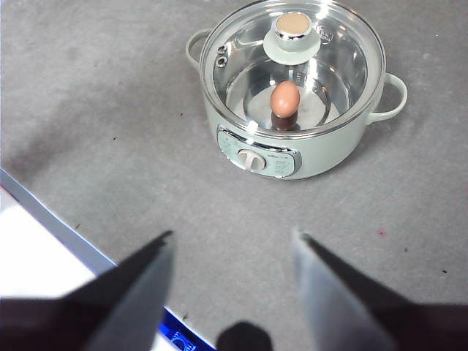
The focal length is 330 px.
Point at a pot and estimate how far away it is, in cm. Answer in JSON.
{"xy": [316, 44], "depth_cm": 40.4}
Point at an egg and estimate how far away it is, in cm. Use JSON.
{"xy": [285, 99], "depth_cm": 46.7}
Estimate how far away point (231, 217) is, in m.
0.493
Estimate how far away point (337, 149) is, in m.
0.436
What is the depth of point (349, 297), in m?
0.085
